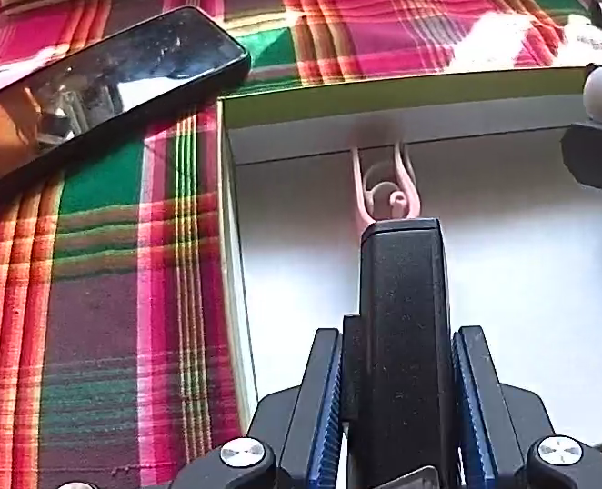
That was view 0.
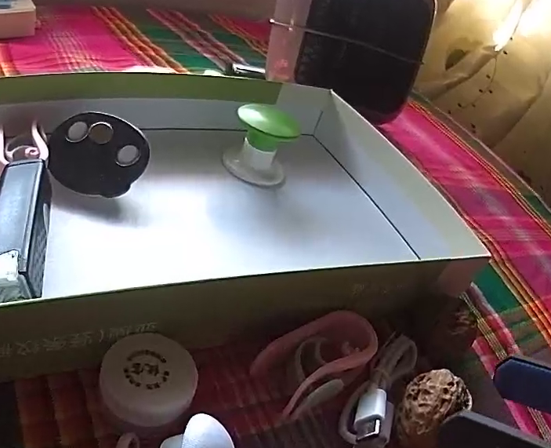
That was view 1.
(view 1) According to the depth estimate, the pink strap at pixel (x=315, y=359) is 0.153 m from the camera.
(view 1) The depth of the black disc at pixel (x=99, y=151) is 0.195 m.
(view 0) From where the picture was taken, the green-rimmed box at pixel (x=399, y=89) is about 0.202 m away.
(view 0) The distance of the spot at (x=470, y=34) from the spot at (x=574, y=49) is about 0.059 m.
